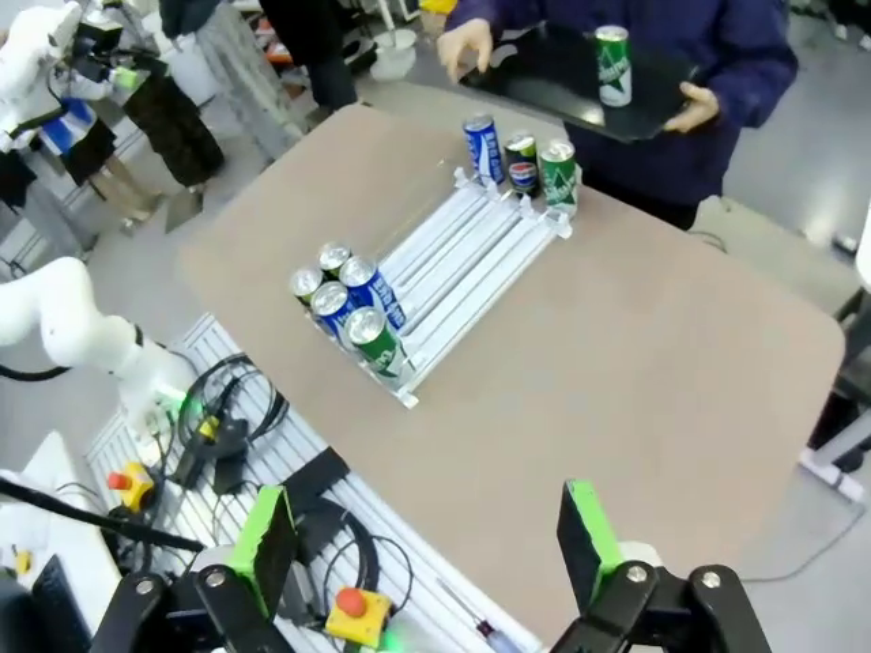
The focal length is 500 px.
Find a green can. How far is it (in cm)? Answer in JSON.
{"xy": [558, 157], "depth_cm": 67.2}
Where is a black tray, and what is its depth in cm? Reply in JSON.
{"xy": [549, 75], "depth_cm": 75.6}
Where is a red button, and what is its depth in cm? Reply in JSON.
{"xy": [349, 599], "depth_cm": 61.7}
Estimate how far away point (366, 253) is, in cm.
85.4
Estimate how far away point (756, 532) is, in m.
0.477
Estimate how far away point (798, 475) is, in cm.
123.3
